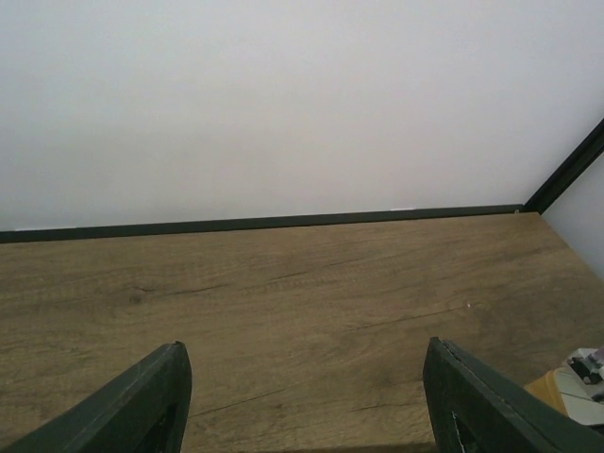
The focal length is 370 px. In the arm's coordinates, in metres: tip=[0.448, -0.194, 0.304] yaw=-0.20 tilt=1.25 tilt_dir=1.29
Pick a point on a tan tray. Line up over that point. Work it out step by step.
Tan tray: pixel (552, 389)
Where the gripper would land: below the picture
Gap right in the picture ~ 0.332 m
Gap up in the picture ~ 0.120 m
Picture right, in the arm's axes = (cos(yaw), sin(yaw)) = (cos(-0.20), sin(-0.20)) = (0.980, -0.199)
Picture up, in the arm's axes = (-sin(yaw), cos(yaw)) = (0.199, 0.980)
Move = gap right * picture right + gap up * picture up = 0.332 * (0.980, -0.199) + 0.120 * (0.199, 0.980) = (0.349, 0.052) m
New position = tip + move = (0.448, -0.194) + (0.349, 0.052) = (0.797, -0.142) m
Distance to move = sqrt(0.349**2 + 0.052**2) = 0.353 m
Lined up before moving (within 0.02 m)? 0.353 >= 0.02, so no
